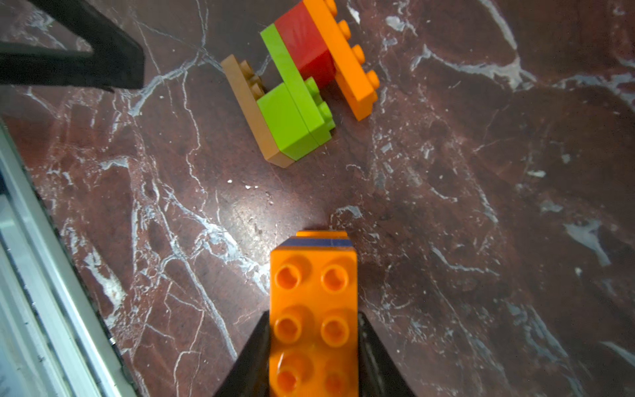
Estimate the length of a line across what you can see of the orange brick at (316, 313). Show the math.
Physical size ≈ 3.0 cm
Edge pixels: (270, 313), (356, 313)
Apparent size = 356 - 270 = 86 px
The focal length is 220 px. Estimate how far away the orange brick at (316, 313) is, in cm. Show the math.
Distance from the camera = focal length · physical size / apparent size = 220 · 3.0 / 86 = 7.7 cm
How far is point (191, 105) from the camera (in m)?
0.176
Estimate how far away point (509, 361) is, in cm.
12.5
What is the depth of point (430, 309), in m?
0.134
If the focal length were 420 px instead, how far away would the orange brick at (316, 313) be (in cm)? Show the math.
Distance from the camera = focal length · physical size / apparent size = 420 · 3.0 / 86 = 14.7 cm
